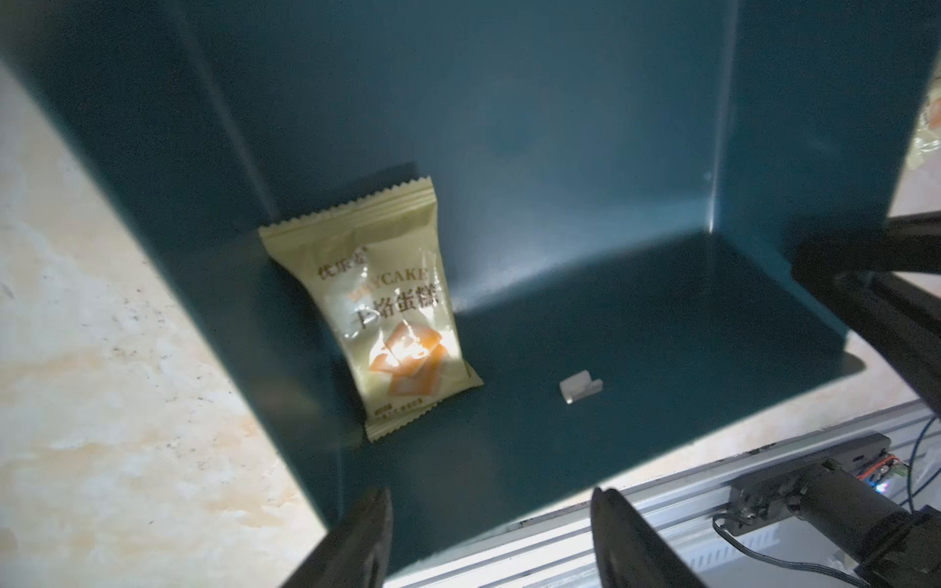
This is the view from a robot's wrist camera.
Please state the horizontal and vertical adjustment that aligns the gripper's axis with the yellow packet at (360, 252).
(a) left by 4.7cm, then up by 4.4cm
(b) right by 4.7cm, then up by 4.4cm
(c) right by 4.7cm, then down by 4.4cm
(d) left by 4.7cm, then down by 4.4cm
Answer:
a
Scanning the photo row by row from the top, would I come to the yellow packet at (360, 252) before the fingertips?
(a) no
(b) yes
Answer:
b
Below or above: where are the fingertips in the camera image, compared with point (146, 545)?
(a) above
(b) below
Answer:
a
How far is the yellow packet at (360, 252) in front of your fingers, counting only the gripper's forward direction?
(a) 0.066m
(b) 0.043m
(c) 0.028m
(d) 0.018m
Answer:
a
